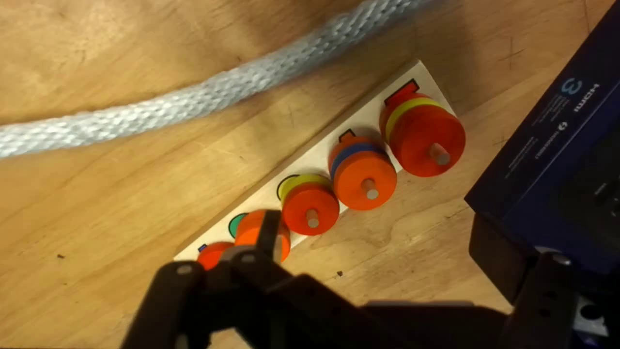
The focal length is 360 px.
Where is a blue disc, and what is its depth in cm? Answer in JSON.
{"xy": [360, 147], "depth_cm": 21.1}
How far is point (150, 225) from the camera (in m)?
0.258
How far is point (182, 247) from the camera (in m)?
0.270
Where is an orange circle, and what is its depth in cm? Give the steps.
Pixel: (366, 165)
Opposite edges: (333, 180), (396, 180)
Apparent size = 396 − 333 = 63 px
Physical size ≈ 3.7 cm
Depth = focal length × physical size ÷ apparent size = 360 × 3.7 ÷ 63 = 21.1 cm
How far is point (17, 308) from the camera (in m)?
0.287
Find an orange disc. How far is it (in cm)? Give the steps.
Pixel: (311, 207)
Opposite edges: (282, 209), (339, 209)
Apparent size = 339 − 282 = 57 px
Physical size ≈ 3.6 cm
Depth = focal length × physical size ÷ apparent size = 360 × 3.6 ÷ 57 = 22.7 cm
